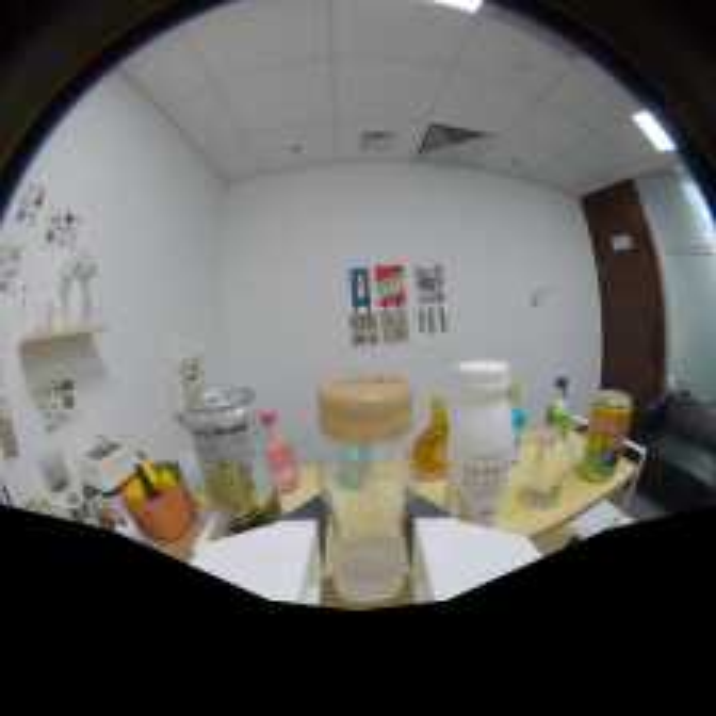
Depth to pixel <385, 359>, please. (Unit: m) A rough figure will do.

2.0

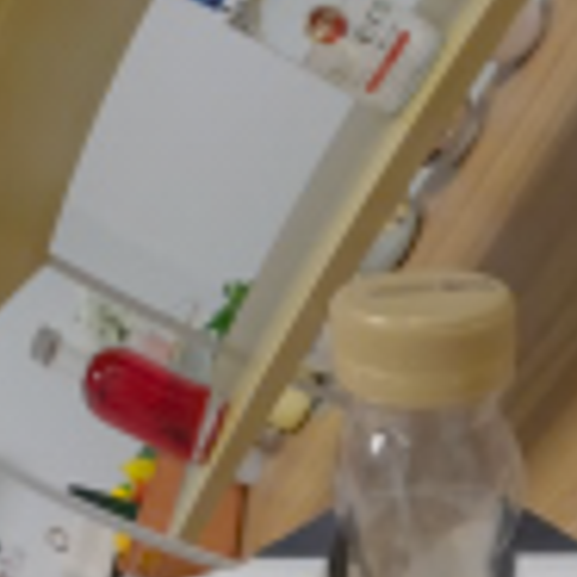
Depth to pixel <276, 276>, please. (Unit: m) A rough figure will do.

0.3

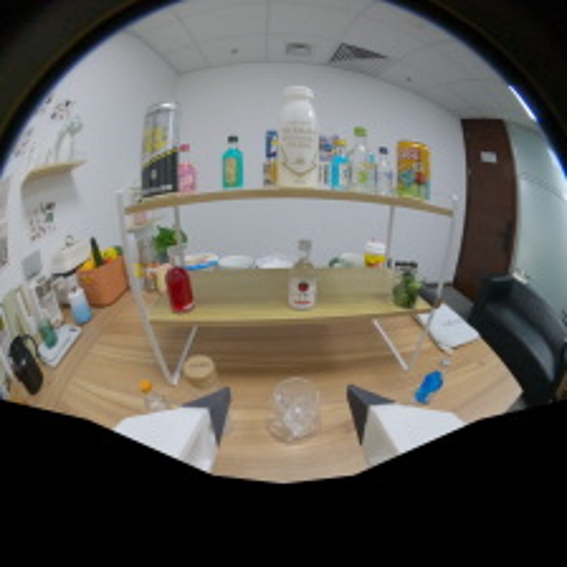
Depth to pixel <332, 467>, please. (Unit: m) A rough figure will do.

0.2

